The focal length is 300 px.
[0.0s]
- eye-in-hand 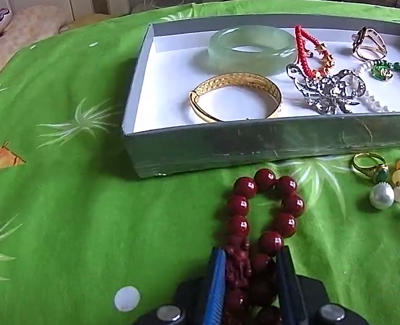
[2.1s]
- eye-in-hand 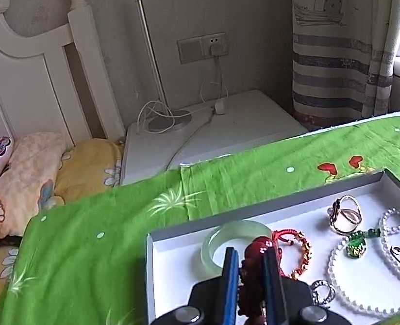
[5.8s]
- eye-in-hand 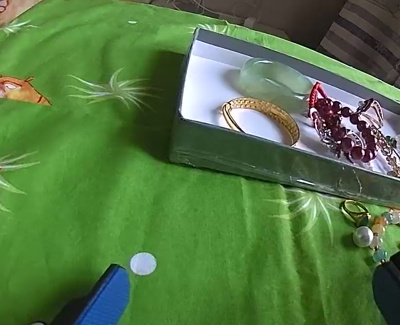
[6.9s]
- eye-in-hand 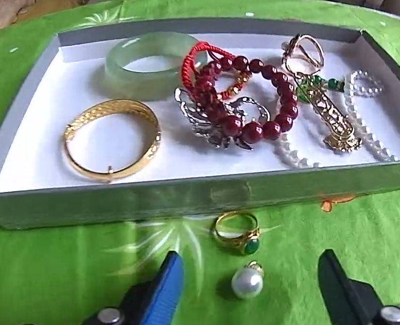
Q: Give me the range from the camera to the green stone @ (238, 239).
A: Roughly 139 mm.
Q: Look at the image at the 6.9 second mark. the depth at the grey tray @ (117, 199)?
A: Roughly 128 mm.
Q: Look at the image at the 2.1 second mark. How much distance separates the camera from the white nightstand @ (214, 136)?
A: Roughly 846 mm.
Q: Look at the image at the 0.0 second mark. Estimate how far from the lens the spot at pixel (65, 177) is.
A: Roughly 176 mm.
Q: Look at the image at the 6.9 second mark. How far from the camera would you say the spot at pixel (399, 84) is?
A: Roughly 205 mm.
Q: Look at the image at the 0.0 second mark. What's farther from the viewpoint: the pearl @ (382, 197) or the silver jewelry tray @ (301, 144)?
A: The silver jewelry tray.
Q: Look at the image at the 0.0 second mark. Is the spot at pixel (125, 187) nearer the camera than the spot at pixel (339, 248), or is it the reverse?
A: The spot at pixel (339, 248).
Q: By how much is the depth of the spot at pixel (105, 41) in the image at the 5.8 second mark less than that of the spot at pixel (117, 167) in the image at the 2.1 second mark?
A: 582 mm.
